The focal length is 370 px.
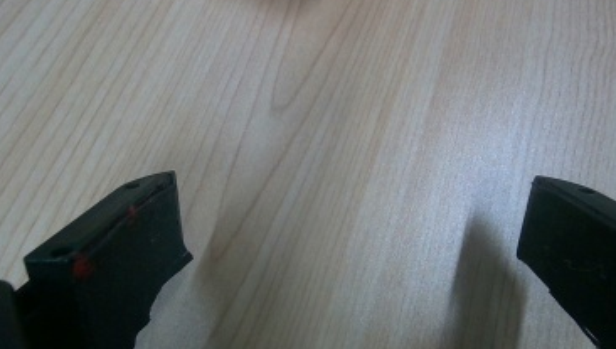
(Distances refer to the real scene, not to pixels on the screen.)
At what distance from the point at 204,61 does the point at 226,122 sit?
0.085 ft

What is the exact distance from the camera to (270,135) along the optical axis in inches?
4.69

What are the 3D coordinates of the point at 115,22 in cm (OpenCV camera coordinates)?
(-7.2, -5.7, 13.8)

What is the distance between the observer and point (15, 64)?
13.4 centimetres

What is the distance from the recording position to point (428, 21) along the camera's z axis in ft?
0.431

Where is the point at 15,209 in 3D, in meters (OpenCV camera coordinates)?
(-0.091, 0.011, 0.115)

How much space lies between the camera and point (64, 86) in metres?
0.130

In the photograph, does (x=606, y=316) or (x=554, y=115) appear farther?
(x=554, y=115)

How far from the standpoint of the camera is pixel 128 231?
72 millimetres

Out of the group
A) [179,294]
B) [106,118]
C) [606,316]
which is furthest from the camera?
[106,118]

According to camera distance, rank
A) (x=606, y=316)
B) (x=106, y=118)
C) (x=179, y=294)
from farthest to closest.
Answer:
(x=106, y=118) > (x=179, y=294) > (x=606, y=316)

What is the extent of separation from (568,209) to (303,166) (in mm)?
70

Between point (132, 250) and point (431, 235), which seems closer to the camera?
point (132, 250)

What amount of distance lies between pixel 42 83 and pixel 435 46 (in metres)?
0.139

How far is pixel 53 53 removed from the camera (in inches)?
5.31

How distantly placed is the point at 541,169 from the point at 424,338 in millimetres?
63

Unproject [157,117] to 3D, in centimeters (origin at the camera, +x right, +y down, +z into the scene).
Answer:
(-5.0, -1.9, 12.4)

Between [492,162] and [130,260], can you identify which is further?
[492,162]

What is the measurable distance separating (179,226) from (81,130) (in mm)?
59

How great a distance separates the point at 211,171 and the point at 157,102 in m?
0.033

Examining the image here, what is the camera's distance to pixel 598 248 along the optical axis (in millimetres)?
66

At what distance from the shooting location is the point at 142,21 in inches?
5.42

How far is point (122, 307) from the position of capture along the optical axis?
0.232ft
